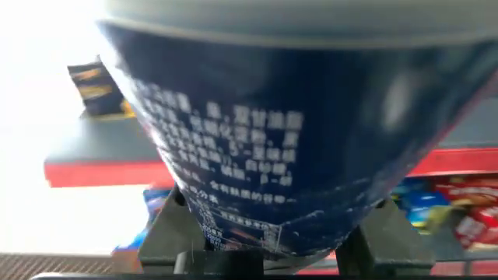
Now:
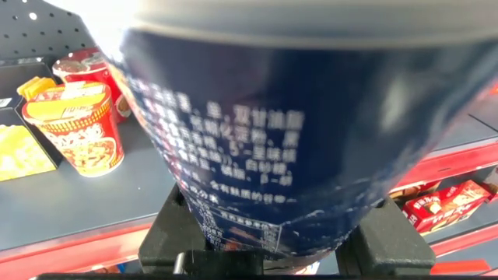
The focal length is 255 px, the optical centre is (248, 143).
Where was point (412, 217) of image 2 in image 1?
[481, 226]
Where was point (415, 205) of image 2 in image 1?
[483, 213]
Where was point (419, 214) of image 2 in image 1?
[491, 223]
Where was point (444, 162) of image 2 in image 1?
out of view
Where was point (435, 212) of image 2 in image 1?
out of view
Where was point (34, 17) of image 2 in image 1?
out of view
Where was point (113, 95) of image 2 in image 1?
hidden
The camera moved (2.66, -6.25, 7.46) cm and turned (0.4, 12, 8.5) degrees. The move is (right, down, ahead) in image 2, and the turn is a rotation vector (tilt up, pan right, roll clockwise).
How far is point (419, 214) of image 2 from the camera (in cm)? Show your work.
In image 1: (491, 223)
Lens distortion: small
Without the rotation = (491, 223) rotated by (-0.4, -12, -8.5) degrees = (413, 185)
Shift in y = 185 - 214 = -29 px
Pixels from centre = 185 - 143 = 42 px
Depth = (focal length × move down - pixels from centre × move ahead) / shift = (255 × (-6.25) - 42 × 7.46) / (-29) = (-1593.75 - 313.32) / (-29) = -1907.07 / (-29) = 65.8 cm
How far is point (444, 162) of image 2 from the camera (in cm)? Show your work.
In image 1: out of view, so can't triangulate
Estimated depth ≈ 38.8 cm
